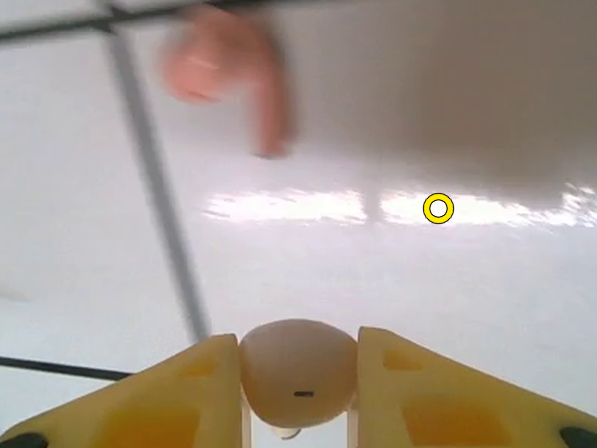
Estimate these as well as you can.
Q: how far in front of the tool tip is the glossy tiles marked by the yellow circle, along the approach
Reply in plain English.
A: Still 34 millimetres.
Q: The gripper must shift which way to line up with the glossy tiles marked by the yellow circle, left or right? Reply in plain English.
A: It's right for the glossy tiles marked by the yellow circle.
